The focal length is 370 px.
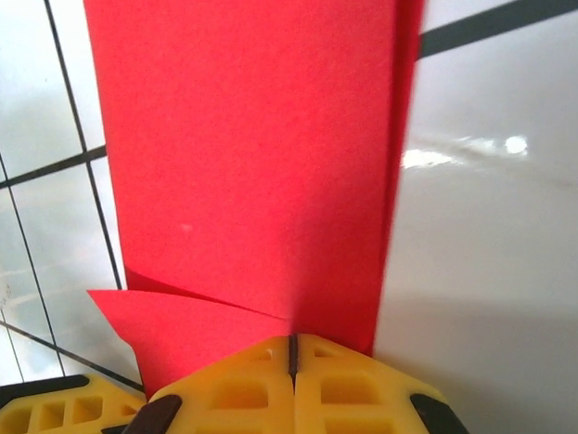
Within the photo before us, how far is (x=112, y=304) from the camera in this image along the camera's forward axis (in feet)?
0.501

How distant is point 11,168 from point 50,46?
3.47 inches

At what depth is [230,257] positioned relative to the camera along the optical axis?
10.4cm

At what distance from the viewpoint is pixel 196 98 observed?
97 mm

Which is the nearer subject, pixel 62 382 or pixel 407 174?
pixel 407 174

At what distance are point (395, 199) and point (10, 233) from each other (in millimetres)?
241

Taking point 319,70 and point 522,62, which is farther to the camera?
point 319,70

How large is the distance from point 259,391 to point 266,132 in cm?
5.6

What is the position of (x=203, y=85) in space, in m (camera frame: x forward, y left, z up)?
(0.094, 0.022, 0.034)

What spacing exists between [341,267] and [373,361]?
0.068 ft

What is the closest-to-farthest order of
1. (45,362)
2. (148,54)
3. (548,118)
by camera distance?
(548,118)
(148,54)
(45,362)

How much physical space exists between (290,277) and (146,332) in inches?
3.21

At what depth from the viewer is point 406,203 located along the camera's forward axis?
70mm

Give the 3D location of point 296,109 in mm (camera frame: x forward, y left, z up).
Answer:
(80, -2, 23)

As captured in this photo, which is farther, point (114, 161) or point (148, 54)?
point (114, 161)

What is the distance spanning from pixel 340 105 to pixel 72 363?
21.5 cm

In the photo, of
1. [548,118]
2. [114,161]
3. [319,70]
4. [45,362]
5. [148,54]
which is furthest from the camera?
[45,362]

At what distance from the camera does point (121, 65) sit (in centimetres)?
11.3

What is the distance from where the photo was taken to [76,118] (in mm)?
138

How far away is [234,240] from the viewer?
0.101 m

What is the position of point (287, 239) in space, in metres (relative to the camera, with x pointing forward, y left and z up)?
(0.090, 0.000, -0.005)

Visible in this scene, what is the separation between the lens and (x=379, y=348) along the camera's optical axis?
0.263 feet

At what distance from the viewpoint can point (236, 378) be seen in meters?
0.070
